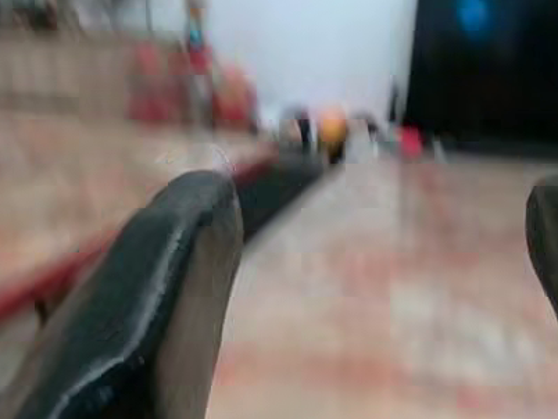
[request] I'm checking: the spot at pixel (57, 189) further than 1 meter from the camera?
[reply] No.
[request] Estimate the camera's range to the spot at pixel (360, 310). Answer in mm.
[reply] 457 millimeters or so.
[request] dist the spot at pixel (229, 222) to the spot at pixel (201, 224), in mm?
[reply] approx 16 millimeters
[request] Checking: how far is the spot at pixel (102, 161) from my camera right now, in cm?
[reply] The camera is 106.9 centimeters from the spot at pixel (102, 161).
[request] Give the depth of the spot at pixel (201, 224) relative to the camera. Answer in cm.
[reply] Depth: 7.4 centimeters.
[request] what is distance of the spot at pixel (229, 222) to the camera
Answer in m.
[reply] About 0.090 meters.
